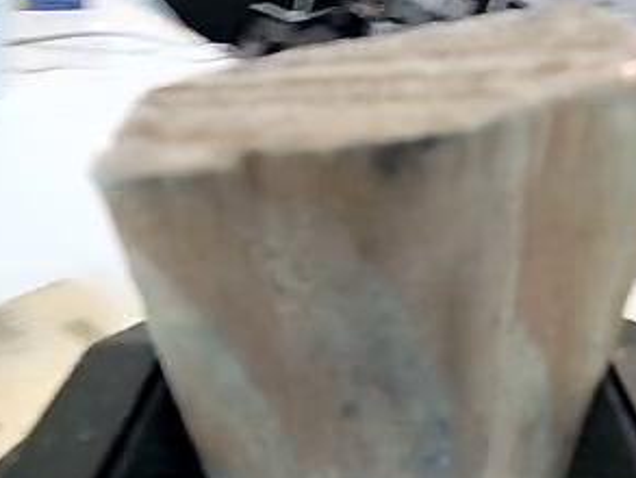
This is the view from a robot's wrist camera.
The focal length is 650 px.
### the depth at point [576, 309]? Answer in centimetres.
approx. 5.9 centimeters

### Point [448, 435] and point [480, 29]: distance? Answer in centimetres.
approx. 3.9 centimeters

### the depth at point [480, 29]? Answer in centimetres.
approx. 6.1 centimeters

### Where along the depth axis is point [554, 368], counting from the camera? Answer in centimetres.
approx. 6.1 centimeters

### Point [469, 470] — depth? Answer in centimetres.
approx. 6.5 centimeters

### What's the distance to point [539, 383] from the camera position? Answer in centimetres.
approx. 6.2 centimeters

